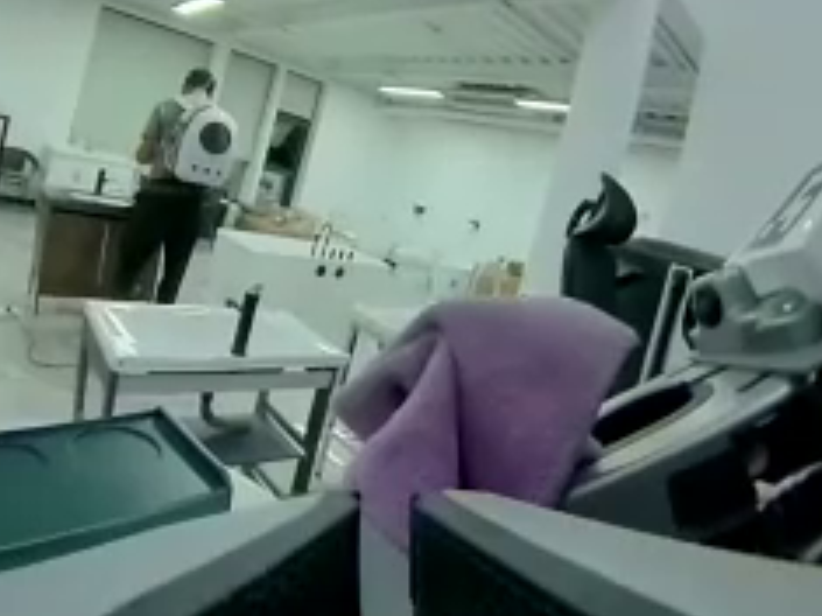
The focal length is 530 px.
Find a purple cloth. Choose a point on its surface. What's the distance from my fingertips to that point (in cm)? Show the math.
Where the fingertips would meet: at (430, 479), depth ≈ 11.0 cm
Purple cloth: at (487, 393), depth ≈ 15.0 cm
Ahead = object depth − fingertip depth = 15.0 − 11.0 = 4.0 cm
Right of the fingertips ≈ 1.9 cm
Down from the fingertips ≈ -0.7 cm
Distance = √(ahead² + right² + down²) = √(4.0² + 1.9² + (-0.7)²) = 4.5 cm
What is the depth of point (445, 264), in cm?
498.6
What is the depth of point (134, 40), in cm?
482.2
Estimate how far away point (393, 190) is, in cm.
504.2
